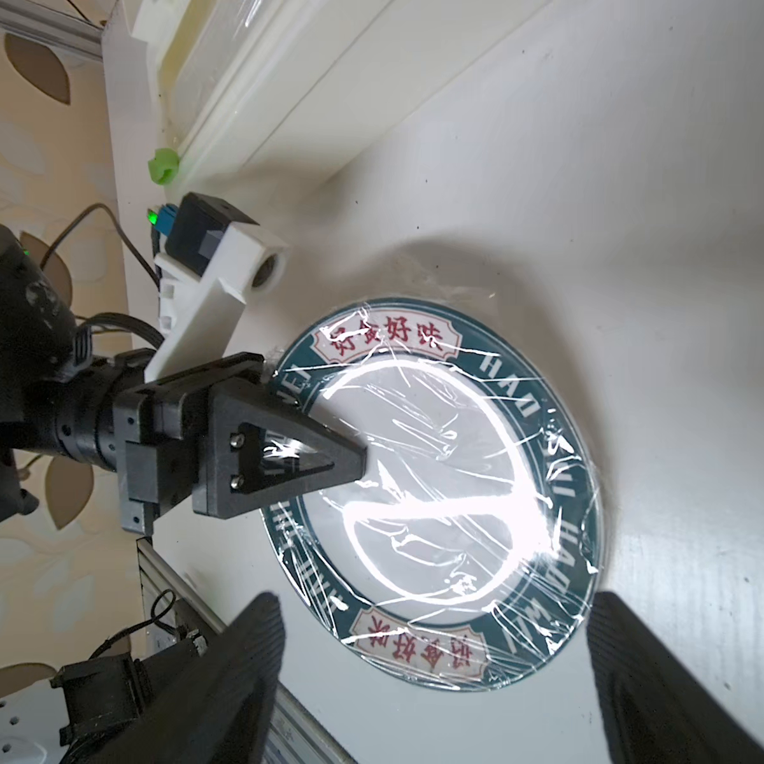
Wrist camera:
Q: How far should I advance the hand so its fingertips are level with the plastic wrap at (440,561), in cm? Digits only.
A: 9.1
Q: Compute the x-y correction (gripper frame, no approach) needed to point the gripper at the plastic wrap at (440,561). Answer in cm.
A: right 0.6; down 8.5
